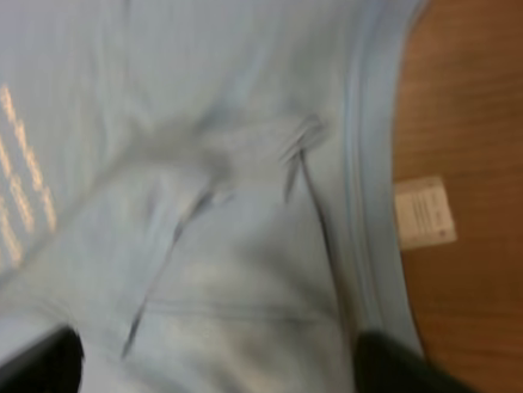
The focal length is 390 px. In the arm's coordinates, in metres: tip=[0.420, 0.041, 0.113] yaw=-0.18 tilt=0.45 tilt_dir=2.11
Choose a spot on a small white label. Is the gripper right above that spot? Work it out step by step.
Small white label: at (424, 214)
Where the gripper would land: (284, 252)
Error right in the image ≈ 0.065 m
Error up in the image ≈ 0.023 m
Image right, in the arm's axes = (cos(yaw), sin(yaw)) = (cos(-0.18), sin(-0.18)) = (0.984, -0.179)
Image up, in the arm's axes = (-sin(yaw), cos(yaw)) = (0.179, 0.984)
Move = error right × image right + error up × image up = 0.065 × (0.984, -0.179) + 0.023 × (0.179, 0.984) = (0.068, 0.011) m
New position = tip + move = (0.420, 0.041) + (0.068, 0.011) = (0.488, 0.052) m
Distance to move = √(0.068² + 0.011²) = 0.069 m
Lined up (within 0.02 m)? 0.069 ≥ 0.02, so no
